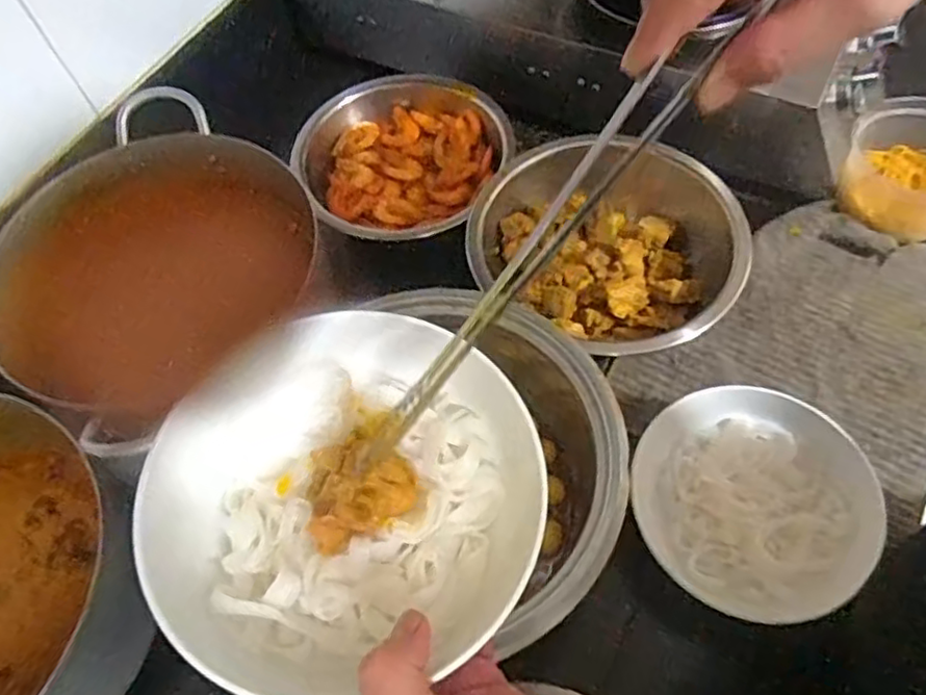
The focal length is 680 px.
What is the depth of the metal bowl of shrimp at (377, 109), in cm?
67.8
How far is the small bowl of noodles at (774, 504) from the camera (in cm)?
51.5
